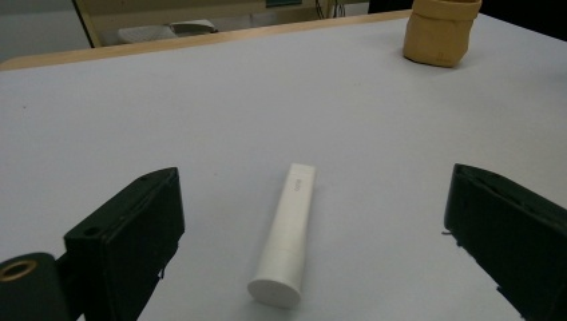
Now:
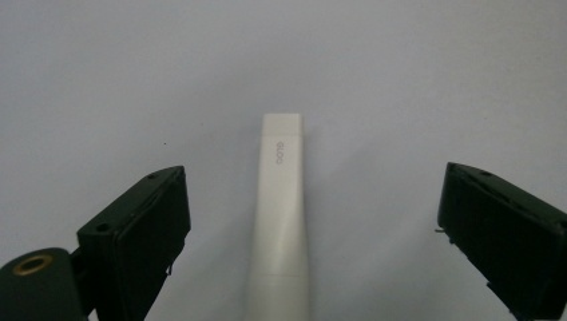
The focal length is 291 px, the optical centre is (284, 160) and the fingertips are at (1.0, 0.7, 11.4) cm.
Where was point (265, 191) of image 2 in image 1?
[284, 204]
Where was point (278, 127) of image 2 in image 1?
[300, 171]
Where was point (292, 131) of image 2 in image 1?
[308, 174]
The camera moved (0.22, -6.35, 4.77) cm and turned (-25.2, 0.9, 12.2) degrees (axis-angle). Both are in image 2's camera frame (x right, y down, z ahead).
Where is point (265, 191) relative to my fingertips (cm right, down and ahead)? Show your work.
Match in image 1: (284, 204)
Lens distortion: small
Corrected for the turn = (284, 204) rotated by (25.2, -0.9, -12.2) degrees = (275, 74)
Shift in y = 74 - 191 = -117 px
Pixels from centre = 74 - 160 = -86 px
Depth = (focal length · move down - pixels from centre · move ahead) / shift = (291 · (-6.35) - (-86) · 4.77) / (-117) = (-1847.85 - (-410.22)) / (-117) = -1437.63 / (-117) = 12.3 cm
Right of the camera = (x - centre x) · depth / focal length = (265 - 284) · 12.3 / 291 = -0.8 cm
Down from the camera = (y - centre y) · depth / focal length = (191 - 160) · 12.3 / 291 = 1.3 cm
From the fingertips = (right, down, depth) - fingertips = (-0.8, 1.3, 12.3) - (1.0, 0.7, 11.4) = (-1.8, 0.6, 0.9) cm
Between the fingers? maybe
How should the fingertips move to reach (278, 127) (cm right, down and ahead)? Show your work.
Match in image 1: (300, 171)
Lens distortion: small
Corrected for the turn = (300, 171) rotated by (25.2, -0.9, -12.2) degrees = (284, 34)
Shift in y = 34 - 127 = -93 px
Pixels from centre = 34 - 160 = -126 px
Depth = (focal length · move down - pixels from centre · move ahead) / shift = (291 · (-6.35) - (-126) · 4.77) / (-93) = (-1847.85 - (-601.02)) / (-93) = -1246.83 / (-93) = 13.4 cm
Right of the camera = (x - centre x) · depth / focal length = (278 - 284) · 13.4 / 291 = -0.3 cm
Down from the camera = (y - centre y) · depth / focal length = (127 - 160) · 13.4 / 291 = -1.5 cm
From the fingertips = (right, down, depth) - fingertips = (-0.3, -1.5, 13.4) - (1.0, 0.7, 11.4) = (-1.3, -2.2, 2.0) cm
Between the fingers? no
